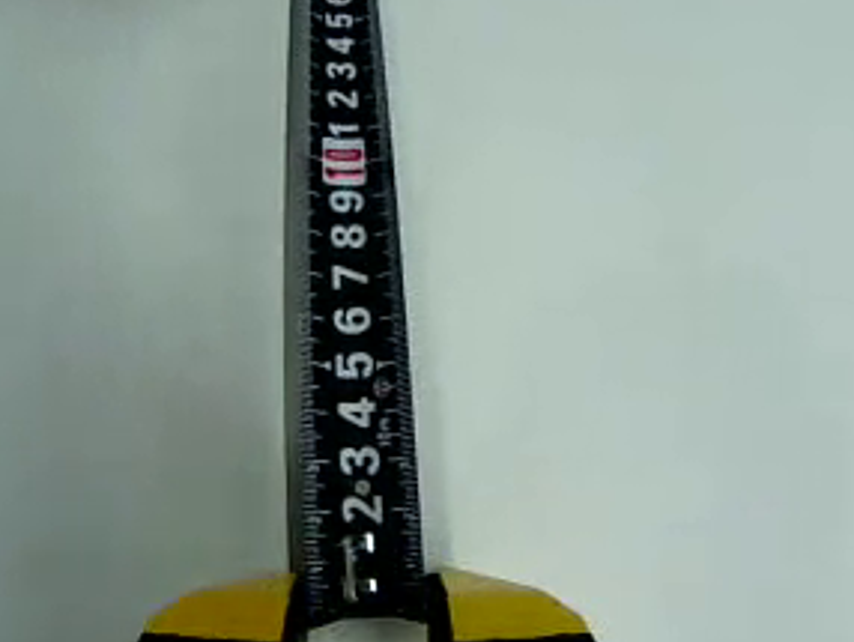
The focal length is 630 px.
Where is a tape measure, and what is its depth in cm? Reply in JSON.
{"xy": [353, 500], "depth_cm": 11.8}
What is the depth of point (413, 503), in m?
0.12
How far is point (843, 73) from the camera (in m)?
0.18
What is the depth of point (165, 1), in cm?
19.1
